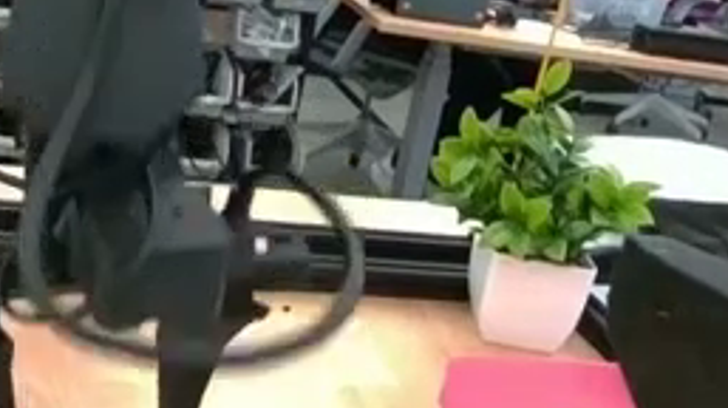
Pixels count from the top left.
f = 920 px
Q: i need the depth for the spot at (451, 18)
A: ~2.30 m
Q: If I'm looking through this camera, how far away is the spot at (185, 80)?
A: ~0.28 m
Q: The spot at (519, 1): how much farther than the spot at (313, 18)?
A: ~0.35 m
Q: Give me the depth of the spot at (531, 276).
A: ~0.62 m
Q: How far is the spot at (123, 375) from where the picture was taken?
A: ~0.51 m
